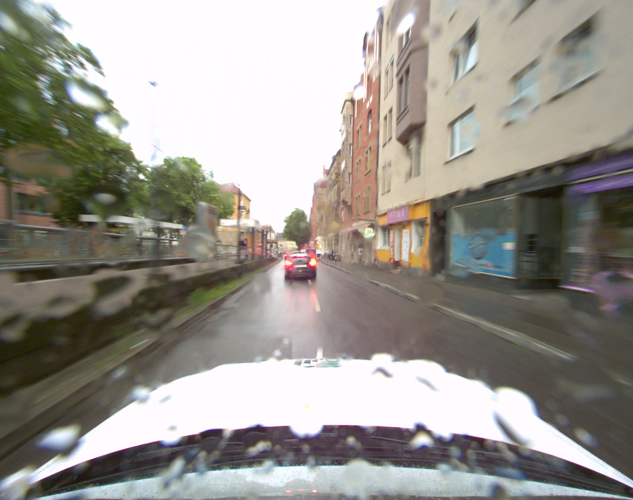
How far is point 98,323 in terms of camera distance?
12.5 ft

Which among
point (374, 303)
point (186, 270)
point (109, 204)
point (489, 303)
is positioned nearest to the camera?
point (489, 303)

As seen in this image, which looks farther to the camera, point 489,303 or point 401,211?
point 401,211

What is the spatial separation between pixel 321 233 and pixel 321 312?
55551 mm

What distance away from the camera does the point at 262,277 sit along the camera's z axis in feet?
57.3

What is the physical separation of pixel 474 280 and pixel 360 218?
1792 cm

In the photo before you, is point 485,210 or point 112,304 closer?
point 112,304

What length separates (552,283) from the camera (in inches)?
330

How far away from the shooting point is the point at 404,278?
14094mm

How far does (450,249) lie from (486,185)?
294 cm

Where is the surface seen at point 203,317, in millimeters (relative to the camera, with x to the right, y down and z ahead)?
(-2700, 1585, 6834)

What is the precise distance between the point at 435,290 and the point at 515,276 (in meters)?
2.35

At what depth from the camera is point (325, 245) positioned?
2275 inches

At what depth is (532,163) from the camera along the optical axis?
7249 mm

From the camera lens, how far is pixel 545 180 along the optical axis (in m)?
7.16

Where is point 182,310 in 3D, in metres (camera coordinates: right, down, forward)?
(-3.03, 1.34, 6.48)

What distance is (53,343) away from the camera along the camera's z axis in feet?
10.2

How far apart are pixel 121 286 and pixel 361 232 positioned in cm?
2270

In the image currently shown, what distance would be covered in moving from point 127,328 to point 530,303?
8.84 m

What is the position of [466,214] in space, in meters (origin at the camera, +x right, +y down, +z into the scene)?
(6.01, -1.42, 11.65)

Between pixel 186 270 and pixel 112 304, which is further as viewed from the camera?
pixel 186 270

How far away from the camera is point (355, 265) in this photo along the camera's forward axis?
26.1m

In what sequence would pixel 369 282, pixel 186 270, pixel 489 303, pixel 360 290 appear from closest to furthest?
1. pixel 489 303
2. pixel 186 270
3. pixel 360 290
4. pixel 369 282
